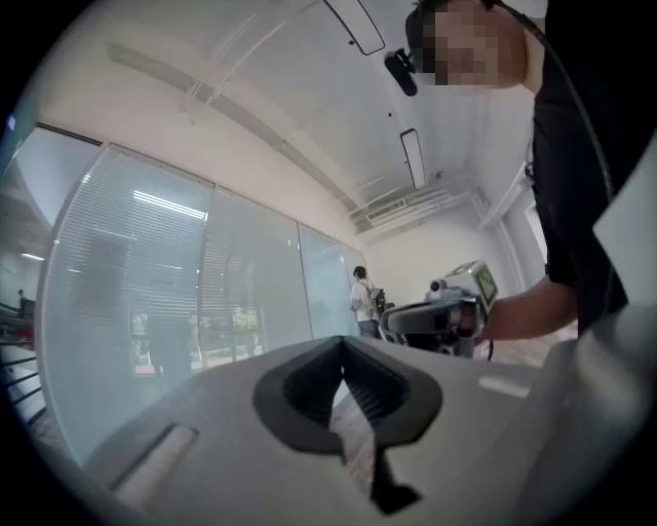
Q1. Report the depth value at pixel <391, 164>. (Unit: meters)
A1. 2.330 m

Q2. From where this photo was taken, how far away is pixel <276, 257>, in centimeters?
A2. 140.7 cm

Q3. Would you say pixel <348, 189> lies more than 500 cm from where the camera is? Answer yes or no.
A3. no

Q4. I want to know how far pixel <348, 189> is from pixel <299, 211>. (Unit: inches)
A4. 54.1 in

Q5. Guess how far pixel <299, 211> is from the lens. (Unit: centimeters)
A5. 190.0 cm

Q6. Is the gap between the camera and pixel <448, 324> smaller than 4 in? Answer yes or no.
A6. no

